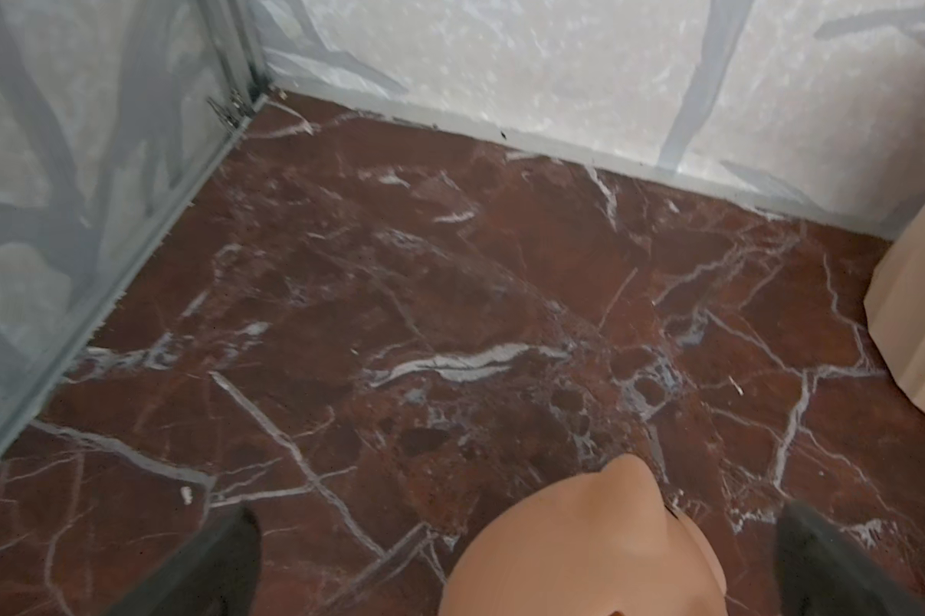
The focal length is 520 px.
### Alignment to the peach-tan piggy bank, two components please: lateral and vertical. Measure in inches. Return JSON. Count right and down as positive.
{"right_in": 1.0, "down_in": 3.7}

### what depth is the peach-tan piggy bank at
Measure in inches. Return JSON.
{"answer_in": 6.9}

